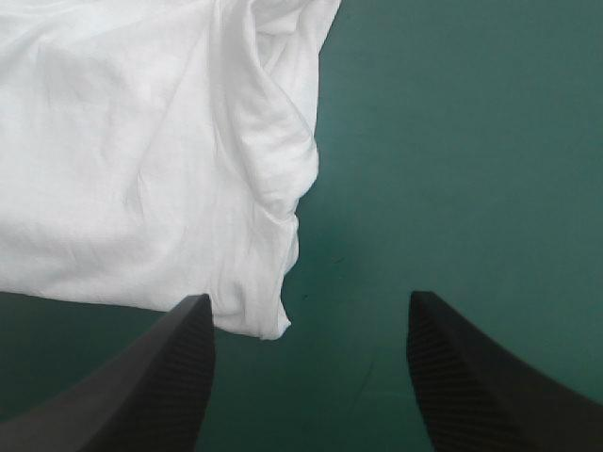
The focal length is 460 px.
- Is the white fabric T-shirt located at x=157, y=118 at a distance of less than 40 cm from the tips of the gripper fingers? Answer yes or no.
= Yes.
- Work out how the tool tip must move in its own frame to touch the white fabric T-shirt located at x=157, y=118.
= Left: 9.1 cm, then up: 2.1 cm, then forward: 18.7 cm.
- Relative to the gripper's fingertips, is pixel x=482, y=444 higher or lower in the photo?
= Lower.
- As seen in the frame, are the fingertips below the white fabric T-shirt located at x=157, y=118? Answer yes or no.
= Yes.
